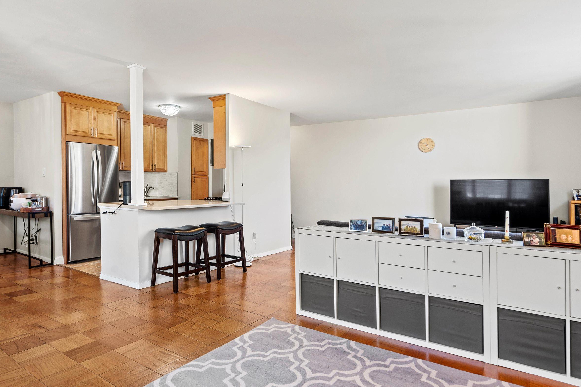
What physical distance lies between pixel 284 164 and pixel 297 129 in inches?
86.7

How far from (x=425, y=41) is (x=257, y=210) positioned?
343 cm

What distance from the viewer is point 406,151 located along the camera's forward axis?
7.12 metres

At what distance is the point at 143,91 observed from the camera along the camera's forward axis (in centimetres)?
491

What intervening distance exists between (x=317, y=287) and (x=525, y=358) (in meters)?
1.47

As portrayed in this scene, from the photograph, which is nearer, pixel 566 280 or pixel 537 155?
pixel 566 280

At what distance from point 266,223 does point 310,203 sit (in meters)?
2.41

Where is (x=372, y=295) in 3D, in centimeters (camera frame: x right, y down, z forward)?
(63, 80, 279)

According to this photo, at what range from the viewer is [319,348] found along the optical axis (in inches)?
98.3

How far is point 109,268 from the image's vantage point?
4264 millimetres

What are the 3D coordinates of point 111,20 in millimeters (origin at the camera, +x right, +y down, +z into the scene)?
(-1486, -1429, 2824)

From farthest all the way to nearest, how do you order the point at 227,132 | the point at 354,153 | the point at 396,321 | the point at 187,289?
the point at 354,153, the point at 227,132, the point at 187,289, the point at 396,321

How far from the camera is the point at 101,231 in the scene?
471cm

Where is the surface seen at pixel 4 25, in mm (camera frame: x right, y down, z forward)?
(-2462, -1445, 2880)

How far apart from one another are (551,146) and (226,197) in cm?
524

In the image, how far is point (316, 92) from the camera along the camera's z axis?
5231 millimetres

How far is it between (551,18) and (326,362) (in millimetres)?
3195

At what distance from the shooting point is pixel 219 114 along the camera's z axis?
17.6 ft

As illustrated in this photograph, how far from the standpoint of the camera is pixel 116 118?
5851 mm

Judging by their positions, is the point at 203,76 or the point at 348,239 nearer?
the point at 348,239

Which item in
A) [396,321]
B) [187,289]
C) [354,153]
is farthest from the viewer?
[354,153]

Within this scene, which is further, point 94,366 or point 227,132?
point 227,132

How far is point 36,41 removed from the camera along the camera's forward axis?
321 centimetres
